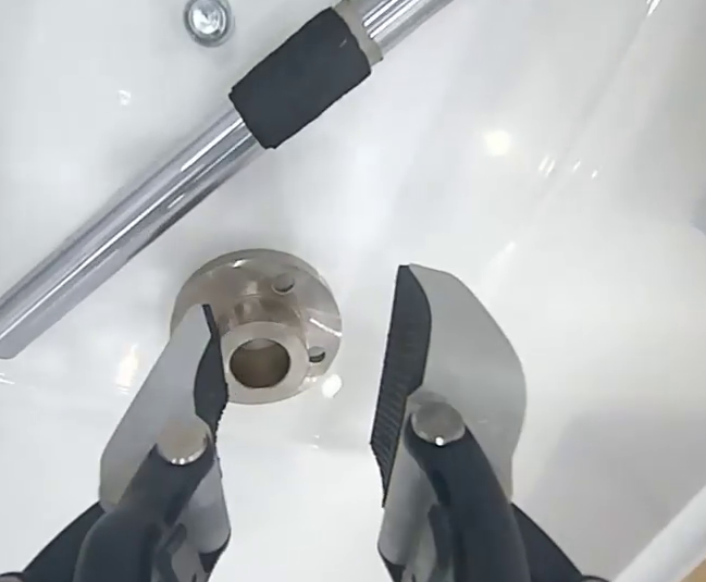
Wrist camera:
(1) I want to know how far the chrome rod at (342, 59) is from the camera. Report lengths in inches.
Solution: 5.0
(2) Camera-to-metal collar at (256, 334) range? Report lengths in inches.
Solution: 6.2
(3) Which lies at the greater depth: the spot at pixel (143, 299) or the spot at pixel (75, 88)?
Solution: spot at pixel (143, 299)
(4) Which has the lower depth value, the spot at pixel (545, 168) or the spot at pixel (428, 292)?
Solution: spot at pixel (428, 292)
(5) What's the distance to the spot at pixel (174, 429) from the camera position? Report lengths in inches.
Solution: 3.4
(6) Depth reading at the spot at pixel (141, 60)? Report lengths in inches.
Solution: 5.5
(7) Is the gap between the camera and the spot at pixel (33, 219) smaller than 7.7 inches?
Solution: Yes
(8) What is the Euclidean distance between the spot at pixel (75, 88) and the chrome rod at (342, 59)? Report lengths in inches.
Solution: 3.0
